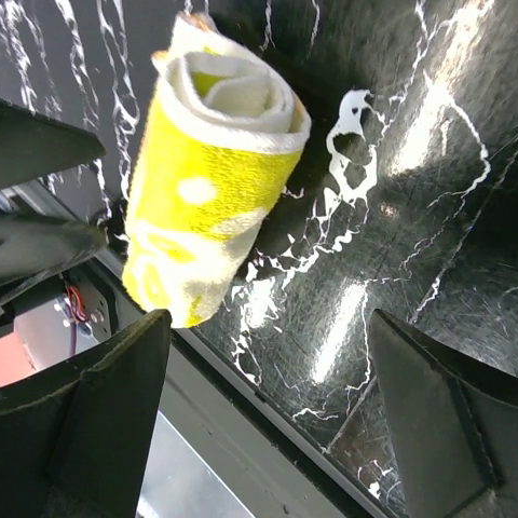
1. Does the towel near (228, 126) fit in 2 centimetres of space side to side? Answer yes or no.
no
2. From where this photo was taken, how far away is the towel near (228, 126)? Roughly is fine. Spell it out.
thirteen centimetres
